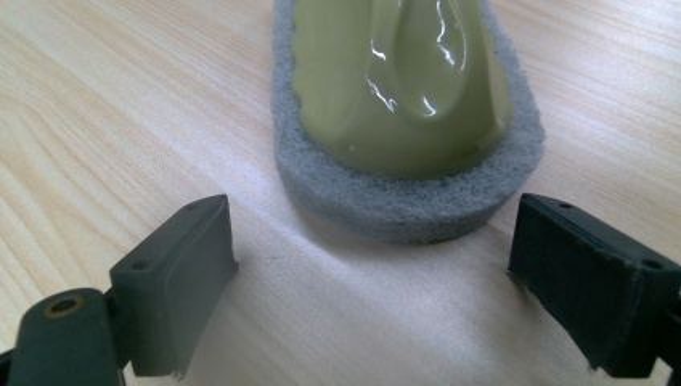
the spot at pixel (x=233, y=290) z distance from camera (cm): 10
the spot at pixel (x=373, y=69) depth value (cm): 8
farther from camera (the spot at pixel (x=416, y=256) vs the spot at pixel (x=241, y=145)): spot at pixel (x=241, y=145)
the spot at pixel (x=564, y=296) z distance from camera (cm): 7
